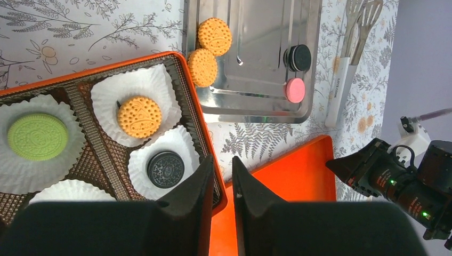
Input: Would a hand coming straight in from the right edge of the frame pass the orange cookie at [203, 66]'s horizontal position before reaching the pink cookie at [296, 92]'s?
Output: No
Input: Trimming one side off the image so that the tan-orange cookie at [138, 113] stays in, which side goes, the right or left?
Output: Right
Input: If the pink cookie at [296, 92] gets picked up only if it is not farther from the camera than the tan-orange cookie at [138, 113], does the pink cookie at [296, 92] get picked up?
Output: No
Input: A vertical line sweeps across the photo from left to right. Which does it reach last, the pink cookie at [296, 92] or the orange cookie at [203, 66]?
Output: The pink cookie
